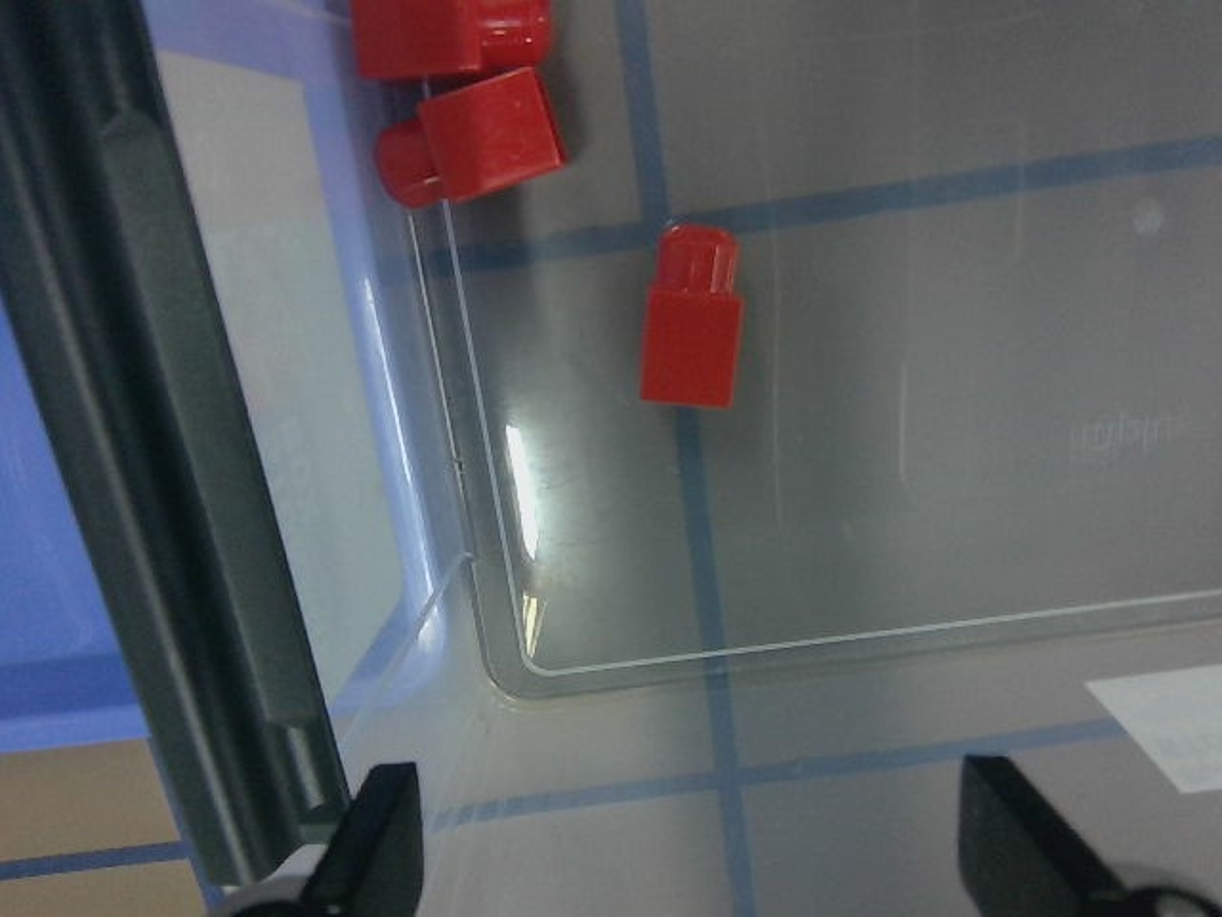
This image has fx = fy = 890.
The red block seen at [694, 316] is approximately 3.1 centimetres in width.
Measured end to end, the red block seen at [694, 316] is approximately 5.8 centimetres.
